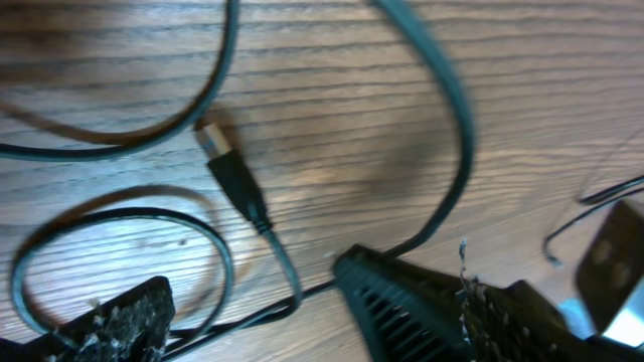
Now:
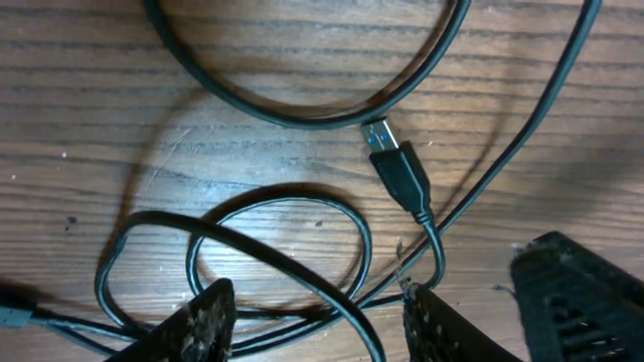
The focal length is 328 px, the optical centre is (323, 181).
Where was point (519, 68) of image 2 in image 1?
[329, 76]
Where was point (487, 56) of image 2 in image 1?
[296, 69]
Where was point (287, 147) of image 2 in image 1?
[121, 177]
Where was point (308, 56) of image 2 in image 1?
[113, 91]
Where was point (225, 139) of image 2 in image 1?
[46, 181]
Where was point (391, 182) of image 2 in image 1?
[236, 193]
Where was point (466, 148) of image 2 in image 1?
[305, 149]
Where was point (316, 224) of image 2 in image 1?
[180, 243]
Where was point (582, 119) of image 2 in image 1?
[400, 110]
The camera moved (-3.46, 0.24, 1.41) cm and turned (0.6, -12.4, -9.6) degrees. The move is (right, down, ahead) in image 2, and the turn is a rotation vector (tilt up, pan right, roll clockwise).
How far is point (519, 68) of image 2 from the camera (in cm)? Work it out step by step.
In image 1: (329, 76)
Lens distortion: small
Without the rotation = (329, 76) rotated by (-0.6, 12.4, 9.6) degrees = (419, 85)
Shift in x = 419 - 519 = -100 px
Pixels from centre = 419 - 323 = 96 px
Depth = (focal length * move right - pixels from centre * move ahead) / shift = (328 * (-3.46) - 96 * 1.41) / (-100) = (-1134.88 - 135.36) / (-100) = -1270.24 / (-100) = 12.7 cm
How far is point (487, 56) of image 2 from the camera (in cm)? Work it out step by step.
In image 1: (296, 69)
Lens distortion: small
Without the rotation = (296, 69) rotated by (-0.6, 12.4, 9.6) degrees = (386, 75)
Shift in x = 386 - 487 = -101 px
Pixels from centre = 386 - 323 = 63 px
Depth = (focal length * move right - pixels from centre * move ahead) / shift = (328 * (-3.46) - 63 * 1.41) / (-101) = (-1134.88 - 88.83) / (-101) = -1223.71 / (-101) = 12.1 cm
